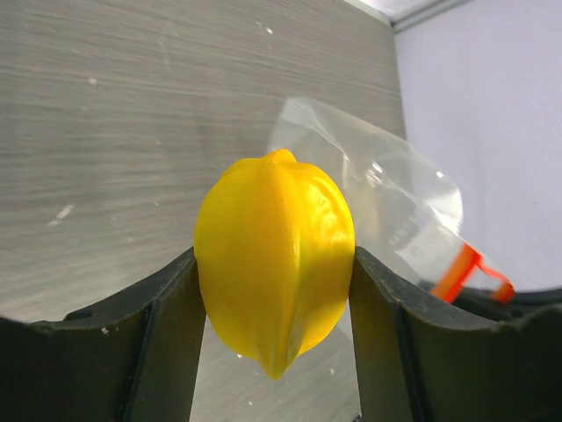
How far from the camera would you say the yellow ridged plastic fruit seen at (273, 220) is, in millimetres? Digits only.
107

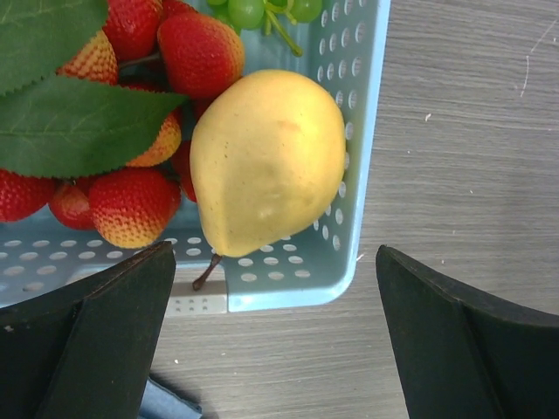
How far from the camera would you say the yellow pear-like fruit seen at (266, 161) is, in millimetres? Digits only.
133

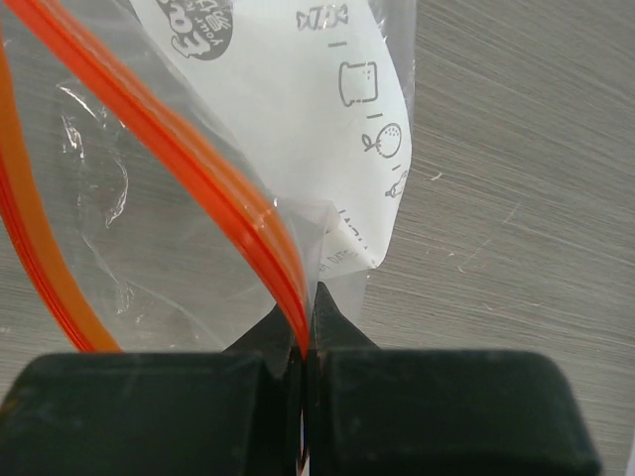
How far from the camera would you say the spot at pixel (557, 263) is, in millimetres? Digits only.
401

